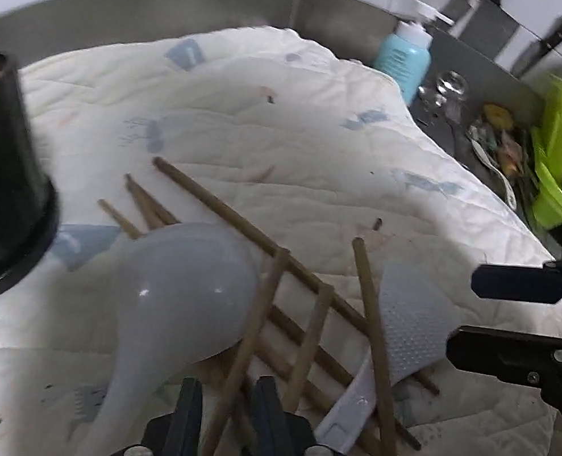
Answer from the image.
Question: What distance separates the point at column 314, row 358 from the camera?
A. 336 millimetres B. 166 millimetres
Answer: B

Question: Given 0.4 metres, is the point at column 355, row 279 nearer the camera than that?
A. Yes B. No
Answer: A

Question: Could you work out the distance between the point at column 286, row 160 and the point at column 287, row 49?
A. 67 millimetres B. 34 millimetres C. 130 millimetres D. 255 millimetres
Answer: D

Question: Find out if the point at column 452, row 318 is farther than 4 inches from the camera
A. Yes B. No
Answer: A

